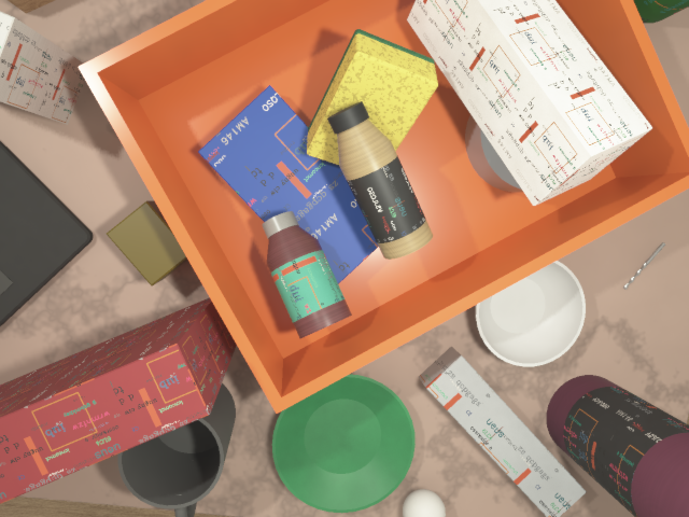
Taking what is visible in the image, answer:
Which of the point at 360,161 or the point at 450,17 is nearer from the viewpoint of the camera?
the point at 360,161

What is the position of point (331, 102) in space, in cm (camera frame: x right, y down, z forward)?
(-1.1, -12.3, 46.4)

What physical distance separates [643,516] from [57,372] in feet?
1.559

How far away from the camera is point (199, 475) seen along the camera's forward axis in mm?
527

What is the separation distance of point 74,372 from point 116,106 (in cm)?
20.0

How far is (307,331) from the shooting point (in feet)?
1.588

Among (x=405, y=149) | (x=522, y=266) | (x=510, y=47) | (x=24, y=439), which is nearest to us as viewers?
(x=24, y=439)

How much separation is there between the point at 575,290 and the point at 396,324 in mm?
198

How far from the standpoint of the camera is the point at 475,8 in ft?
1.462

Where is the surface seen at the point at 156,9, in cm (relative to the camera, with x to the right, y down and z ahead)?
(-17.3, -23.0, 54.1)

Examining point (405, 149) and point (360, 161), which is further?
point (405, 149)

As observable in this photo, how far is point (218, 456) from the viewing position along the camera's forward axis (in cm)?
54.3

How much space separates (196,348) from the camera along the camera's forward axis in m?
0.415

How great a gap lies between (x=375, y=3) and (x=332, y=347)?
0.325 m

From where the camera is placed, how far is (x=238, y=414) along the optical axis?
584mm

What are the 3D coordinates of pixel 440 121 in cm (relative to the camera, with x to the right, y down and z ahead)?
(9.4, -13.4, 57.2)

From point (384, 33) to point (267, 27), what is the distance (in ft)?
0.366

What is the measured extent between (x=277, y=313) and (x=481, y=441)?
0.234 metres

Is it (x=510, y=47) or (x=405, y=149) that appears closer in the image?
(x=510, y=47)

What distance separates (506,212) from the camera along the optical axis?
0.586 metres

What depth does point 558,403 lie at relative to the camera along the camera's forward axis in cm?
59.7

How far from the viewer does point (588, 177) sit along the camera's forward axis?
0.482 m

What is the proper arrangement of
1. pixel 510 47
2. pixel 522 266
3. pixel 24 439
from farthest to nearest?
pixel 522 266 > pixel 510 47 > pixel 24 439
